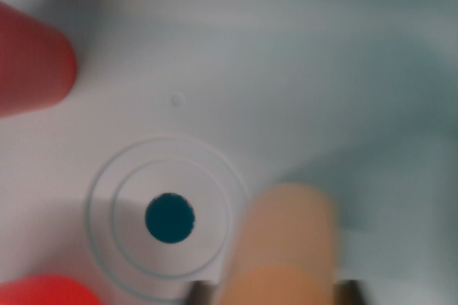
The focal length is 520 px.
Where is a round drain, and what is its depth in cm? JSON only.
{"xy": [169, 219], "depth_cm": 18.6}
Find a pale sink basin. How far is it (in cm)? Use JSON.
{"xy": [342, 65], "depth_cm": 17.8}
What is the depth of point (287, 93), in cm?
17.9
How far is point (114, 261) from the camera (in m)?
0.187
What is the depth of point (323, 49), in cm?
17.8
